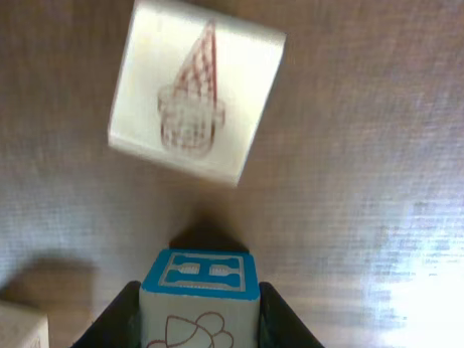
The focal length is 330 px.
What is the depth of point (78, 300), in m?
0.122
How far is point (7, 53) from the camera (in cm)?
10.2
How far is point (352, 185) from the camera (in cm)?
9.6
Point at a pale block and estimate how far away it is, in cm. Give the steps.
Location: (200, 290)
Endpoints: (140, 305), (259, 305)
Apparent size = 259 - 140 = 119 px
Physical size: about 2.9 cm
Distance = focal length * physical size / apparent size = 330 * 2.9 / 119 = 8.0 cm
